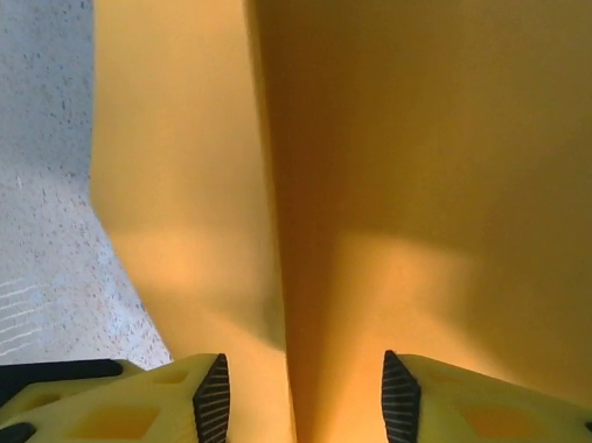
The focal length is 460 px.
In this photo, of the spot at <109, 339> and the spot at <147, 329>, the one closer to the camera is the spot at <147, 329>.
distance from the spot at <406, 314> to the spot at <105, 331> is roughly two hundred twenty-four millimetres
Of the spot at <105, 331> and the spot at <406, 314>, nearest the camera position is the spot at <406, 314>.
In the real scene, the spot at <109, 339> and the spot at <277, 71> are separated by two hundred twenty millimetres, point to point.
The distance from the camera to the spot at <277, 71> minus the distance to the spot at <564, 395> comes out to thirty-one millimetres.
